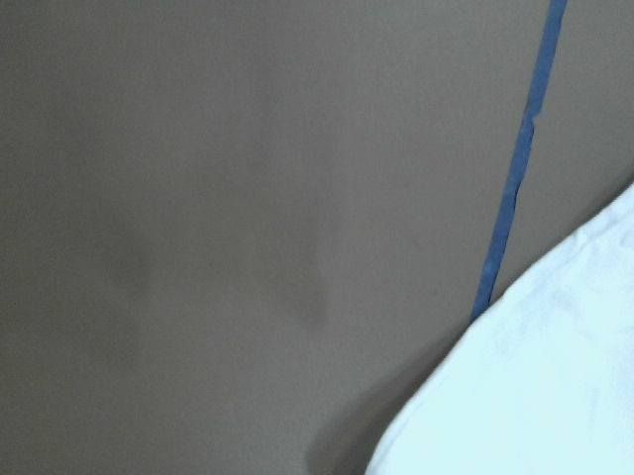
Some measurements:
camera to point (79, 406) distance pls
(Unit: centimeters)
19.7
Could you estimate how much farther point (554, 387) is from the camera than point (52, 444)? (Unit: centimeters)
5.4
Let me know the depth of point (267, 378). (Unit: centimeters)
21.6
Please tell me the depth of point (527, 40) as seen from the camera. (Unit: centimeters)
23.5
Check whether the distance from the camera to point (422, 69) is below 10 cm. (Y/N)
N.
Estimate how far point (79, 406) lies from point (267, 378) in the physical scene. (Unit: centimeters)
8.1
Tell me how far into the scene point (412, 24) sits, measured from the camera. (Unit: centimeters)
22.0
